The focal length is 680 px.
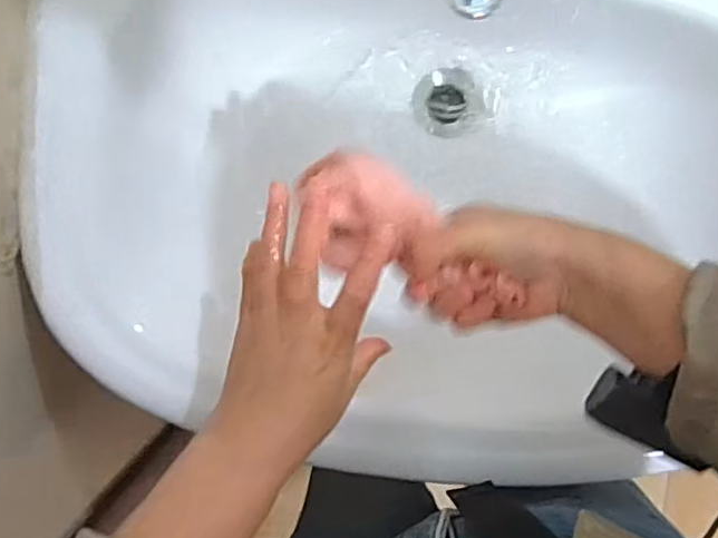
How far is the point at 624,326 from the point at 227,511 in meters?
0.22

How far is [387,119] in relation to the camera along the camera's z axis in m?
0.57

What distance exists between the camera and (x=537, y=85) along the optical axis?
55.8 centimetres

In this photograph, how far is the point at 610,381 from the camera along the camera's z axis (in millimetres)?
384

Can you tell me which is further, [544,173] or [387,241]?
[544,173]

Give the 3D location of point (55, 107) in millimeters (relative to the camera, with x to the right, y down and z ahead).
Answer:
(-193, -104, 452)

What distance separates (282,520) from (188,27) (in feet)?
1.59

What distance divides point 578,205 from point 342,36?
0.24 meters

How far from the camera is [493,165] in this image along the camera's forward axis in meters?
0.58

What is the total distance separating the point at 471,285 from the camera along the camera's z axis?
0.38 metres

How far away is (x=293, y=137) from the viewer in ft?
1.86

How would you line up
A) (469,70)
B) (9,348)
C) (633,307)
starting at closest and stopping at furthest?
(633,307), (9,348), (469,70)

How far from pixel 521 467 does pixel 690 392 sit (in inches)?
6.98

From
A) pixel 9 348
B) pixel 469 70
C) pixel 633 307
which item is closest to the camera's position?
pixel 633 307

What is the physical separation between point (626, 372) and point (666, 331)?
5.6cm

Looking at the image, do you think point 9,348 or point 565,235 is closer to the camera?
point 565,235

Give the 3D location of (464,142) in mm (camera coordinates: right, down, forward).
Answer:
(93, -109, 581)

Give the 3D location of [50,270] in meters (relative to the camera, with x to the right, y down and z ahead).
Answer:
(-0.200, 0.000, 0.463)

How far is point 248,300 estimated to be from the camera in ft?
1.31

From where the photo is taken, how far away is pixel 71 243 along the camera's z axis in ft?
1.52

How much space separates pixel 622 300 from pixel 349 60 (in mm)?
322

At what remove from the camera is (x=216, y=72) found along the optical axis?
533mm

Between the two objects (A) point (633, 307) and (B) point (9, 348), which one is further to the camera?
(B) point (9, 348)
